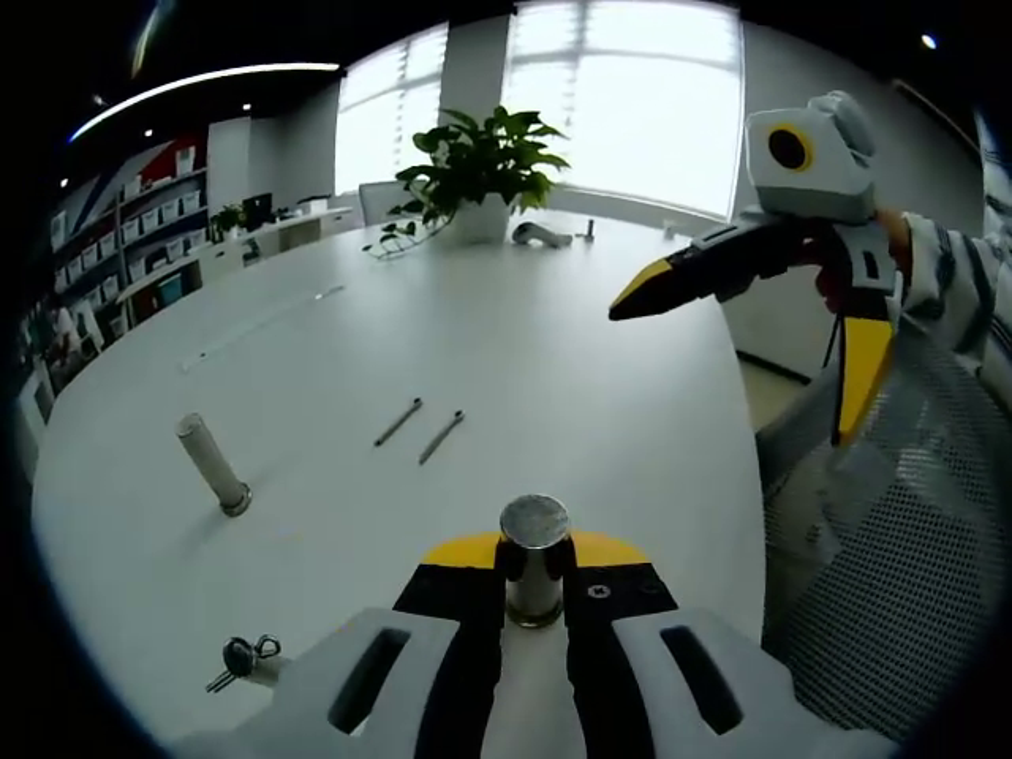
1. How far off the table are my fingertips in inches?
1.6
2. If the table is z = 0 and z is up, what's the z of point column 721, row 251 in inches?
5.3
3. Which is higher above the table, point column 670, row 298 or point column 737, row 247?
point column 737, row 247
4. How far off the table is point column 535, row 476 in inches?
0.0
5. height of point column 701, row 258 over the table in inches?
5.0
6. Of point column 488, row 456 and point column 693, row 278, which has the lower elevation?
point column 488, row 456
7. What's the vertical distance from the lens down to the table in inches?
6.0
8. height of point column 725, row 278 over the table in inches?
4.7
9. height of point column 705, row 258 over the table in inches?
5.0
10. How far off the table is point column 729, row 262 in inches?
5.1
